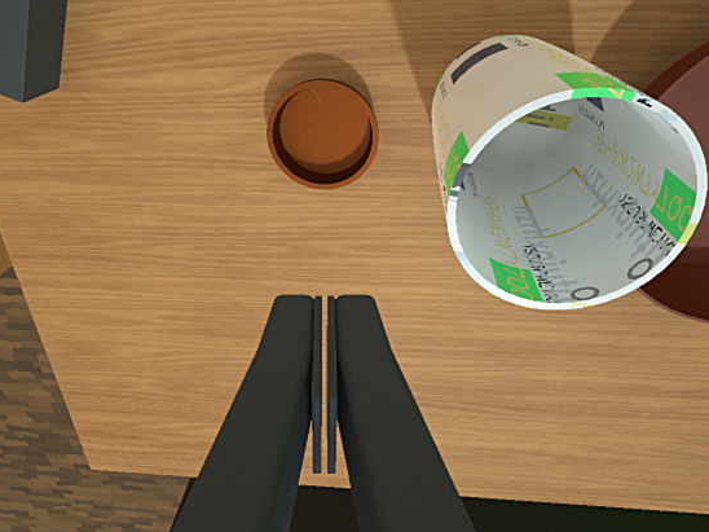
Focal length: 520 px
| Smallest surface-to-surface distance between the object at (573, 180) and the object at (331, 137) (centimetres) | 2.6 |
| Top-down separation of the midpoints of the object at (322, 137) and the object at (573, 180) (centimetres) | 8.9 |
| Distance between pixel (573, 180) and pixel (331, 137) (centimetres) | 11.6 |
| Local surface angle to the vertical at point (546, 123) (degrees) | 90 |
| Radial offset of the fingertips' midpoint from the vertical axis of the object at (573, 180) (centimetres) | 6.8 |
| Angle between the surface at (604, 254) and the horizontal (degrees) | 90 |
